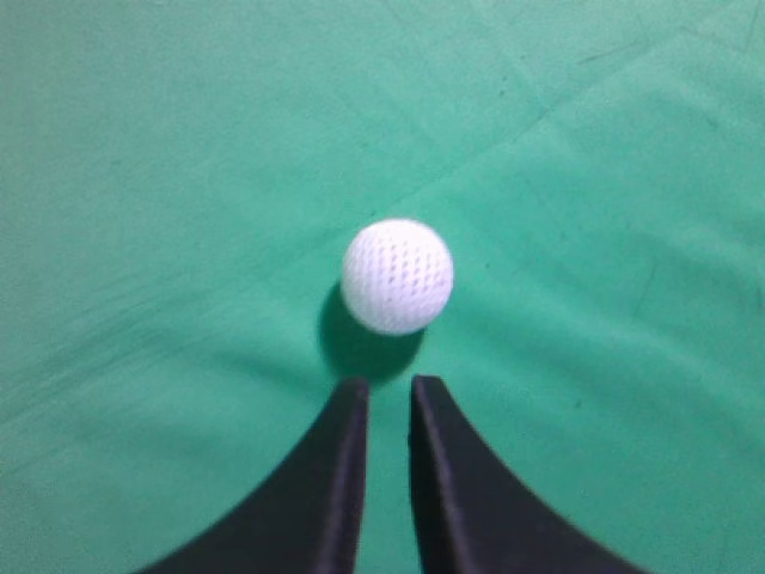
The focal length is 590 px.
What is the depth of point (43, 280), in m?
0.224
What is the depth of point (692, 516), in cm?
23.3
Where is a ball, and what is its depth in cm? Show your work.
Location: (397, 284)
Edges: (396, 219), (396, 335)
Size in pixels = 335 - 219 = 116 px
True size ~ 4.0 cm
Depth = focal length * true size / size in pixels = 590 * 4.0 / 116 = 20.3 cm
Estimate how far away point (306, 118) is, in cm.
24.3
